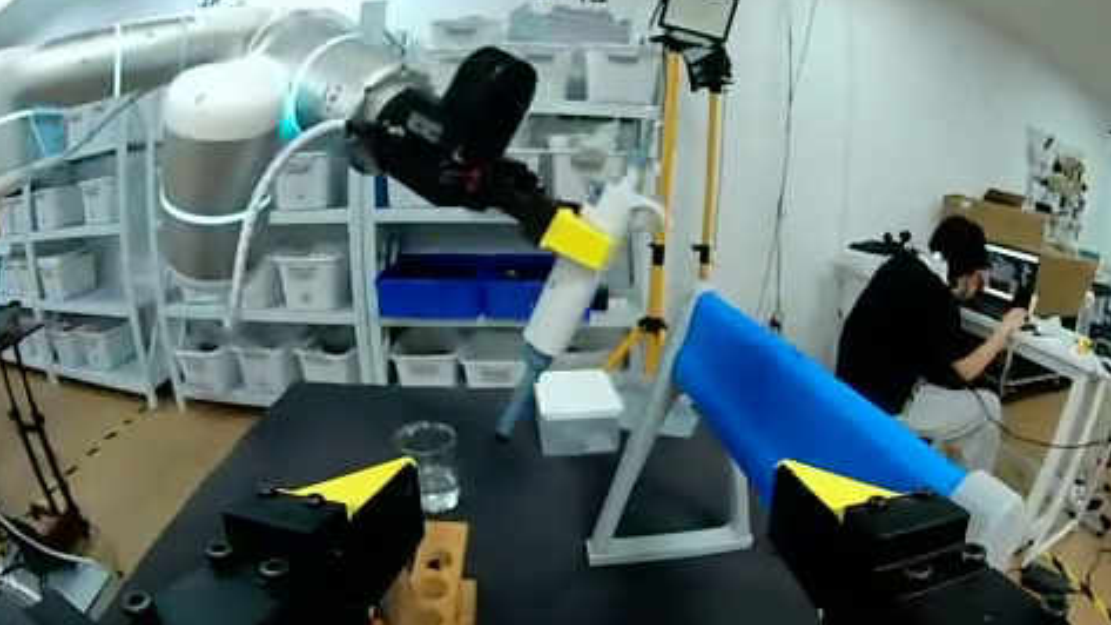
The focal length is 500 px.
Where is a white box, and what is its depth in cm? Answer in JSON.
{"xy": [576, 402], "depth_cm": 62.4}
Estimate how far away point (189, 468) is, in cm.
141.3
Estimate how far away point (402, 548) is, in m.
0.12
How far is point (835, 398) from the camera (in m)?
0.20
